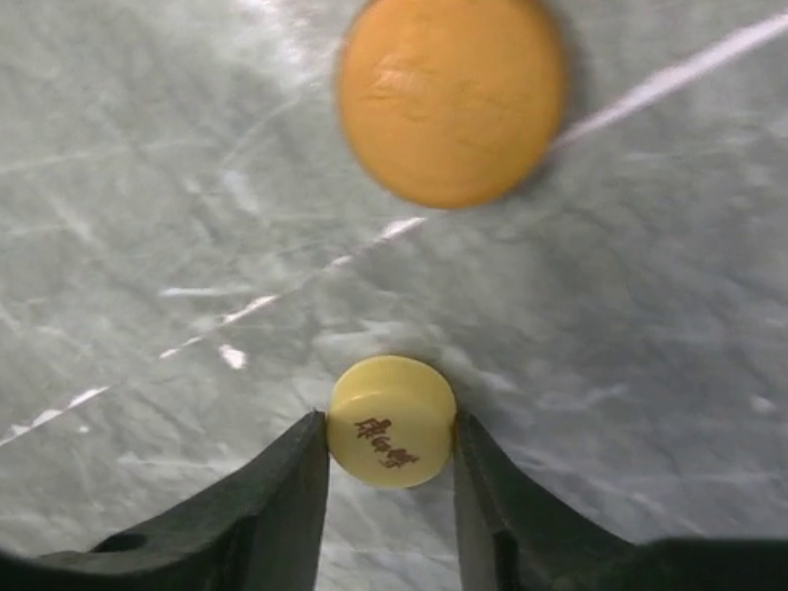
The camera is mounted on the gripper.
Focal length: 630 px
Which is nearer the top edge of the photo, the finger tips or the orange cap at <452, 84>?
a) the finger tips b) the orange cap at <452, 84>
b) the orange cap at <452, 84>

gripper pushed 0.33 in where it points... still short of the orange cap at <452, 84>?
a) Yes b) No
a) Yes

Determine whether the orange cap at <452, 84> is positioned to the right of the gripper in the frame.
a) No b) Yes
b) Yes

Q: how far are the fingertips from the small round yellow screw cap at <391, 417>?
0.013 m

